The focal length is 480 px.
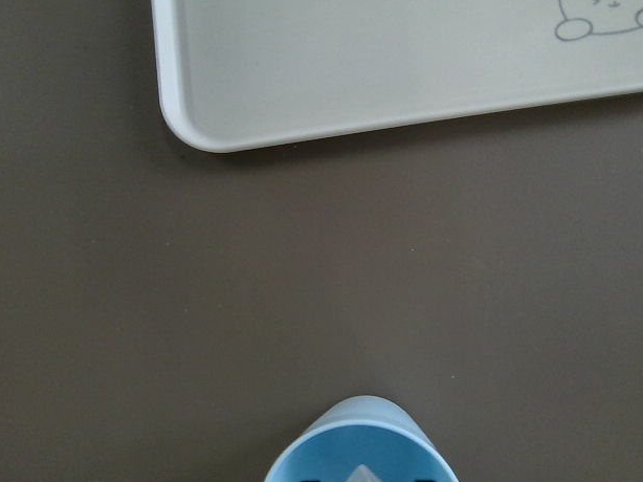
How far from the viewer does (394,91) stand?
0.872 ft

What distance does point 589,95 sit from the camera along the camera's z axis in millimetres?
246

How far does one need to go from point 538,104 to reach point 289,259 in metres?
0.154

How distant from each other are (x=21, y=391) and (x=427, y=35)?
0.306 metres

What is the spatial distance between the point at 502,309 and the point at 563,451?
7.6cm

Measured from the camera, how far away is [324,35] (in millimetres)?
274

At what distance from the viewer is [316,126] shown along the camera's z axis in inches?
10.60

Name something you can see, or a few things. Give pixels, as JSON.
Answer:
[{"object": "cup", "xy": [356, 447]}]

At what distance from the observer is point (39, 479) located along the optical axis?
0.900 ft

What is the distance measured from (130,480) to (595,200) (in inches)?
11.48

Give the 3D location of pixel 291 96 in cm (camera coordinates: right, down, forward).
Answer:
(-1.7, -8.1, 27.3)

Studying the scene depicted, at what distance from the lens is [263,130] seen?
27.3 centimetres

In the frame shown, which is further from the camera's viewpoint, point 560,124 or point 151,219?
point 151,219

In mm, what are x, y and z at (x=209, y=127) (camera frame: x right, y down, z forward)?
(-64, -65, 277)

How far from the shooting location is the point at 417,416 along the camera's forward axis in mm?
252

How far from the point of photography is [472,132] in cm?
26.0
